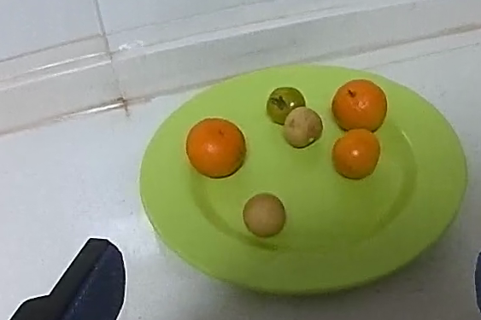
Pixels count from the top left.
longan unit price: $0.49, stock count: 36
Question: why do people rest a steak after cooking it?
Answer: Resting lets the juices settle back into the meat so less runs out when it's cut.

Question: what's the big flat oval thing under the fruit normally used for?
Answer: It's a plate, normally used for serving or holding food.

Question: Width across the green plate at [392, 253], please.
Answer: roughly 21.6 cm

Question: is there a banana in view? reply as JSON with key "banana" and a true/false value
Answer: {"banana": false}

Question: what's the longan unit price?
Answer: $0.49

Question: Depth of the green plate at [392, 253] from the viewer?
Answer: roughly 28.7 cm

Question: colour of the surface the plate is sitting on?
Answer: white or light grey

